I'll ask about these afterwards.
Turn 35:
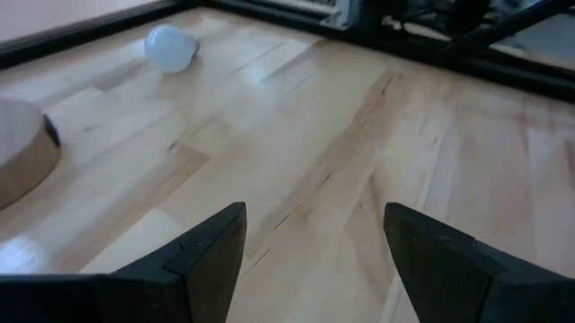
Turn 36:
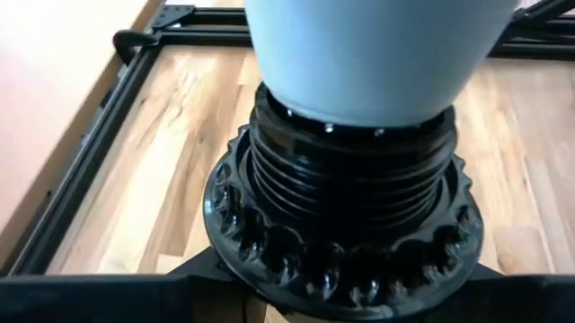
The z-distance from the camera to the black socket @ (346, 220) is 6.2 cm.
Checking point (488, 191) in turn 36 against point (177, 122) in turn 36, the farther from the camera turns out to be point (177, 122) in turn 36.
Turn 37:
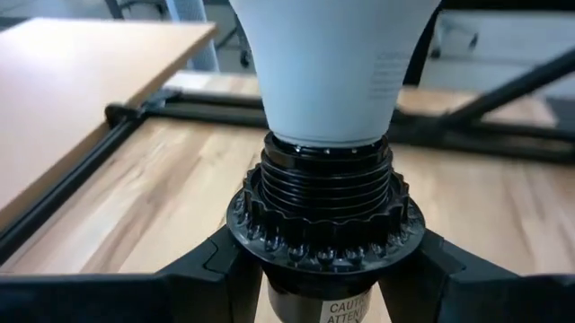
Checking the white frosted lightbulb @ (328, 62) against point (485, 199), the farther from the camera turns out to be point (485, 199).
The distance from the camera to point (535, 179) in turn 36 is 33.1 cm.
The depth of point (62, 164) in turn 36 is 39.9 cm.
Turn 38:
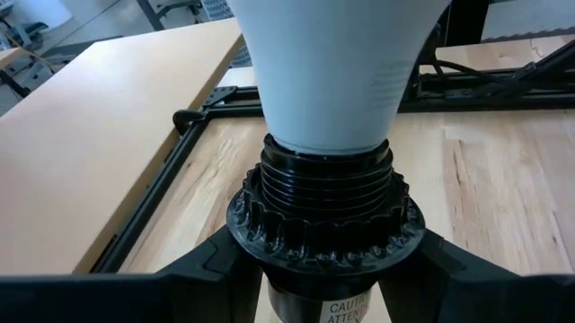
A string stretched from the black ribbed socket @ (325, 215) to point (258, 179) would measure 2.4 cm.
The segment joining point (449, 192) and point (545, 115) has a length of 18.8 cm.
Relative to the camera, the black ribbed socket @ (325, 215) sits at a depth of 7.0 cm.
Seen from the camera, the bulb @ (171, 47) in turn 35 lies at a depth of 38.7 cm.
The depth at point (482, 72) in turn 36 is 41.4 cm.
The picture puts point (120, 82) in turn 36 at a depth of 43.5 cm.
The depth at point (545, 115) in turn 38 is 39.6 cm.
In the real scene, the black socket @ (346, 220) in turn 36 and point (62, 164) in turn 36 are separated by 47.1 cm, point to point.
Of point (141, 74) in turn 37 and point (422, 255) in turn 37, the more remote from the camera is point (141, 74) in turn 37.
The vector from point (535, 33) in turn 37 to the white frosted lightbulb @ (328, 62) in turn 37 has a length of 310.7 cm.
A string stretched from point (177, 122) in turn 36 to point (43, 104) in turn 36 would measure 22.1 cm.
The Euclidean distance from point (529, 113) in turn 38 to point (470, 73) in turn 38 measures 9.7 cm.
